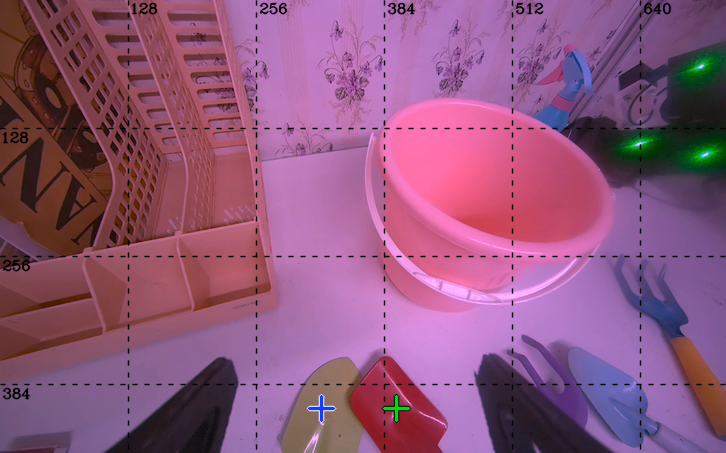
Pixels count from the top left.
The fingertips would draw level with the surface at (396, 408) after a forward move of 9 cm.
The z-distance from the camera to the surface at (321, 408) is 26 cm.
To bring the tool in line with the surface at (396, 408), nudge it right.
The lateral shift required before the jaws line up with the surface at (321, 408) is 4 cm left.
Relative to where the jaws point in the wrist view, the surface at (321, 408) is 19 cm down.
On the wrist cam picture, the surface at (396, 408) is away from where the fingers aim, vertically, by 19 cm down.
